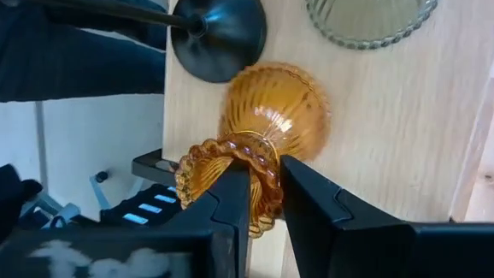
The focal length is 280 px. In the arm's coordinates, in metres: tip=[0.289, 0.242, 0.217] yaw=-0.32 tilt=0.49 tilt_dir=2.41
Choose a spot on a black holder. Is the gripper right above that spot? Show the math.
Black holder: pixel (219, 22)
Where the gripper would land: (269, 169)
Gap right in the picture ≈ -0.049 m
Gap up in the picture ≈ 0.066 m
Picture right, in the arm's axes = (cos(yaw), sin(yaw)) = (cos(-0.32), sin(-0.32)) = (0.949, -0.315)
Picture up, in the arm's axes = (-sin(yaw), cos(yaw)) = (0.315, 0.949)
Move = gap right × picture right + gap up × picture up = -0.049 × (0.949, -0.315) + 0.066 × (0.315, 0.949) = (-0.026, 0.078) m
Target = tip + move = (0.289, 0.242) + (-0.026, 0.078) = (0.263, 0.320) m
Length of the move = √((-0.026)² + 0.078²) = 0.082 m
Lined up (within 0.02 m)? 0.082 ≥ 0.02, so no
